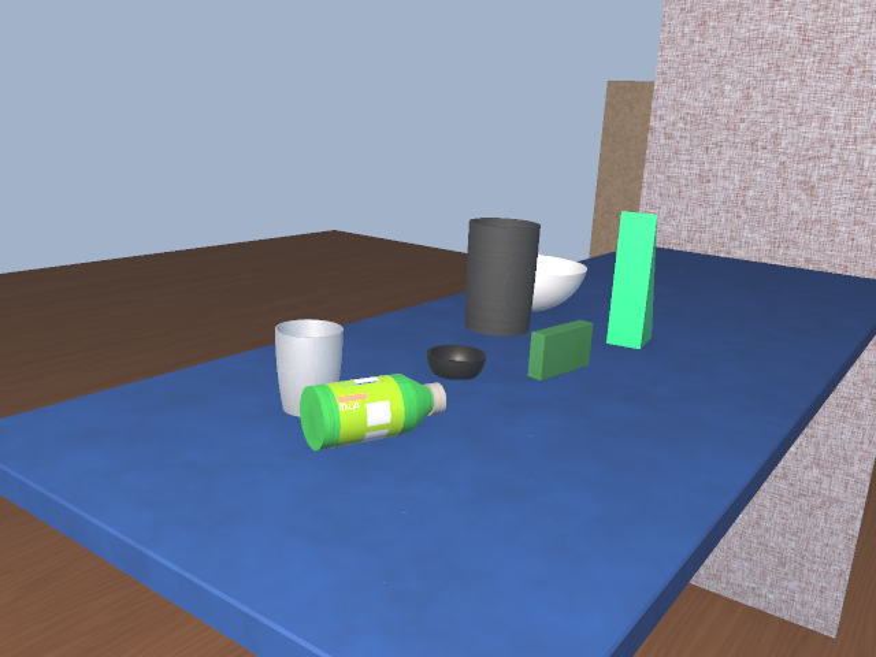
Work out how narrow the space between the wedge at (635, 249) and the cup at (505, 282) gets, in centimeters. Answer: 10.7
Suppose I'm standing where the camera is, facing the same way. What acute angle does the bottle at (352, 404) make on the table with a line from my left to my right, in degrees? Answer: 31
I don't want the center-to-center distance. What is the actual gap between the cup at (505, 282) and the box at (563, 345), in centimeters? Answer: 12.3
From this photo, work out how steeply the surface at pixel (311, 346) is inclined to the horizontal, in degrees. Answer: 89
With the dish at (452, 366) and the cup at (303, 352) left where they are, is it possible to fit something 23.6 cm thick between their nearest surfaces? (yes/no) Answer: No.
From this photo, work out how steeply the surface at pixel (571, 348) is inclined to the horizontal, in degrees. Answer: 90
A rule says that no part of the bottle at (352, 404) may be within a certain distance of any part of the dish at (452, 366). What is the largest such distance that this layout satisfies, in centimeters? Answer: 12.0
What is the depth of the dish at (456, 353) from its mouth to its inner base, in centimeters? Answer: 1.7
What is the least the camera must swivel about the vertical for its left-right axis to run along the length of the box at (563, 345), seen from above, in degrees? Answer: 45
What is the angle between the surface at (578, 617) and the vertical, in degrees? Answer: 90
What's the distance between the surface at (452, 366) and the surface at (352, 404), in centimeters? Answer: 22.4
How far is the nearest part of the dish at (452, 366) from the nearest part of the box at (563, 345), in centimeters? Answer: 5.0
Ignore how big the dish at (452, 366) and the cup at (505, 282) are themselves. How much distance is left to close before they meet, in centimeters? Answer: 13.9
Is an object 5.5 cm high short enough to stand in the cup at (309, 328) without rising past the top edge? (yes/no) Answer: Yes.
